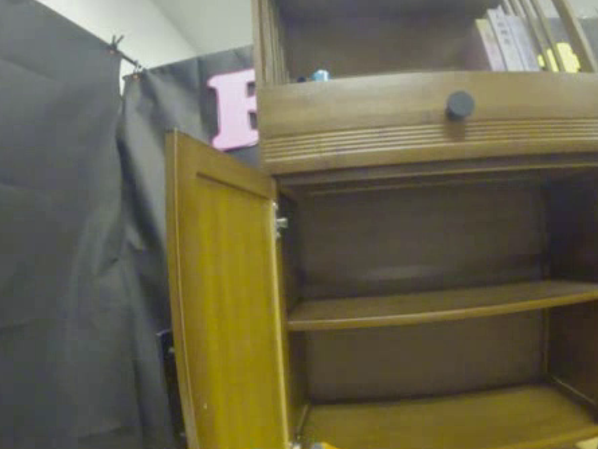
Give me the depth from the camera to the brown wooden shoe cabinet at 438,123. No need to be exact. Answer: Approx. 0.59 m
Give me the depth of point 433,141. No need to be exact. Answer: Approx. 0.59 m
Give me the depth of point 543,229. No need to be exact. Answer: Approx. 0.85 m
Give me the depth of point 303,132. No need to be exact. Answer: Approx. 0.62 m
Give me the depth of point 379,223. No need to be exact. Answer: Approx. 0.89 m
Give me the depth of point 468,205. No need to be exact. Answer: Approx. 0.87 m
